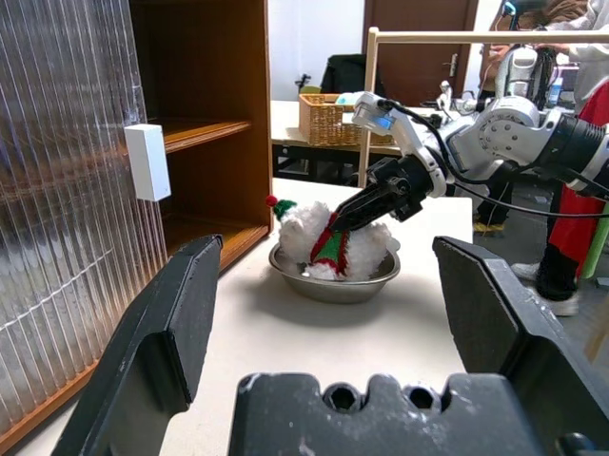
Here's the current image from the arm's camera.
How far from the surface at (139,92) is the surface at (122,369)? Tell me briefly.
Just about 29.2 centimeters.
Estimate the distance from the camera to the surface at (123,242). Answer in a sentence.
It's about 30.5 centimeters away.
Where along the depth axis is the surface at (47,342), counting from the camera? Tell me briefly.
25.8 centimeters.
